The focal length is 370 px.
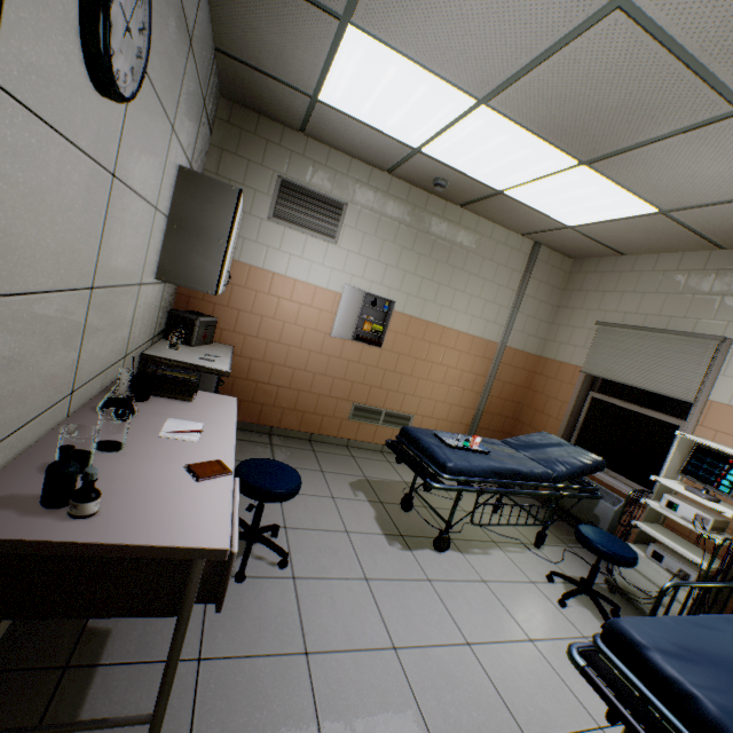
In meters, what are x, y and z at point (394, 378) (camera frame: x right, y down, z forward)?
(0.37, 0.16, 4.78)

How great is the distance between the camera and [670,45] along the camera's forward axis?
1.73m

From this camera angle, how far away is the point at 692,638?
149 cm

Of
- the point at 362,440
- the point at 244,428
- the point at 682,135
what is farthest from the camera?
the point at 362,440

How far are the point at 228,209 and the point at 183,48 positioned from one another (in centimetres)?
88

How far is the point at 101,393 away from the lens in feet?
6.68

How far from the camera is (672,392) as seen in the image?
3652mm

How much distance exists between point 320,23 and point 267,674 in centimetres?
354

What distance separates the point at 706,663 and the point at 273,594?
6.46 feet

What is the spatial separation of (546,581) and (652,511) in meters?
1.13

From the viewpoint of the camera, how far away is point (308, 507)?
311cm

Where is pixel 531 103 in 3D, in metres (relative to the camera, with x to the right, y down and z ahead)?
(1.07, -1.70, 2.37)

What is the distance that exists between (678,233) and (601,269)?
4.17 feet

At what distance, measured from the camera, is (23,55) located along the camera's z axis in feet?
2.87

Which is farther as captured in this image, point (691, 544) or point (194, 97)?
point (691, 544)

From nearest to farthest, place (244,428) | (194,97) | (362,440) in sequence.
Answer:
(194,97)
(244,428)
(362,440)

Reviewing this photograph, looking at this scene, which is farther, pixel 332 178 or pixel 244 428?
pixel 244 428

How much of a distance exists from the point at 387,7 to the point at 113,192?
1.73 meters

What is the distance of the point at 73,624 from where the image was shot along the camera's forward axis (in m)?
1.64

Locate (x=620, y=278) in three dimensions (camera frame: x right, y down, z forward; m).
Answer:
(3.13, -1.08, 4.52)

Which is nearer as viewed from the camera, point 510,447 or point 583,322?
point 510,447

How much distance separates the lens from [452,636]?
221cm

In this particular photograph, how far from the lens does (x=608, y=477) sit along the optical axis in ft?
13.6
